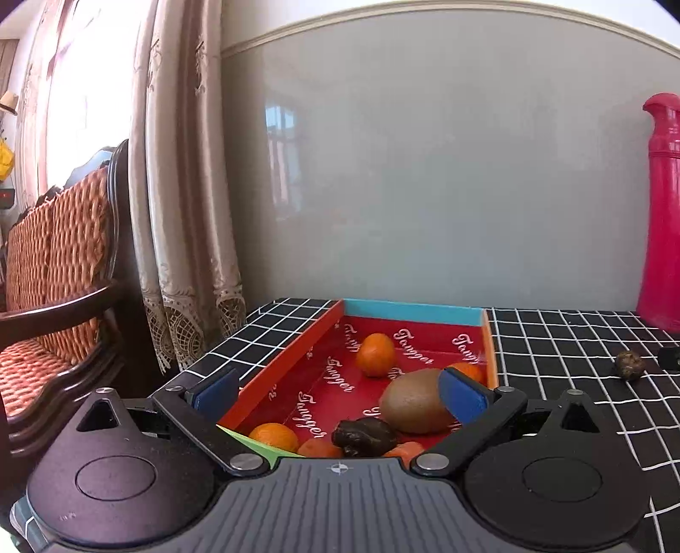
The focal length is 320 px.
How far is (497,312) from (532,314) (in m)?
0.061

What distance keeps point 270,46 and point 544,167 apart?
22.58 inches

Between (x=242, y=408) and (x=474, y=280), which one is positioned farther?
(x=474, y=280)

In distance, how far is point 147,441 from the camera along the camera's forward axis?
0.060m

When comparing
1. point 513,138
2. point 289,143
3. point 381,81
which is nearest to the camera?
point 513,138

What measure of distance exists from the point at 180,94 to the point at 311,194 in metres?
0.341

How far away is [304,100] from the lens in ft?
1.694

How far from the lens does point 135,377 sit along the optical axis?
1.986ft

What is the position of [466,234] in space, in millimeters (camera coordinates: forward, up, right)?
(496, 97, 210)

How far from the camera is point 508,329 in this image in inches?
15.77

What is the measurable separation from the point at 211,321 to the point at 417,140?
517 millimetres

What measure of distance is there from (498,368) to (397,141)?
39.0cm

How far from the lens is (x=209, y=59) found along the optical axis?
0.455m

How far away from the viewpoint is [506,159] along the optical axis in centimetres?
43.5

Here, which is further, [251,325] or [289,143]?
[289,143]

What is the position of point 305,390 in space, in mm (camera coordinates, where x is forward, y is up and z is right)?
(299, -95, -34)

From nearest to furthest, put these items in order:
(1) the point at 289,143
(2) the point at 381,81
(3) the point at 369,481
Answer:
(3) the point at 369,481 → (2) the point at 381,81 → (1) the point at 289,143

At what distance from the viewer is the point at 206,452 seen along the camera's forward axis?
61mm

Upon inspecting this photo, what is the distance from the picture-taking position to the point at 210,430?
7.0cm

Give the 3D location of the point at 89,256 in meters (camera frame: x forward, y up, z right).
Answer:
(0.586, 0.088, -0.606)

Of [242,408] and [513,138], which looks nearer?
[242,408]

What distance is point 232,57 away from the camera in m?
0.531

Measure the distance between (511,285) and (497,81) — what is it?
13.96 inches
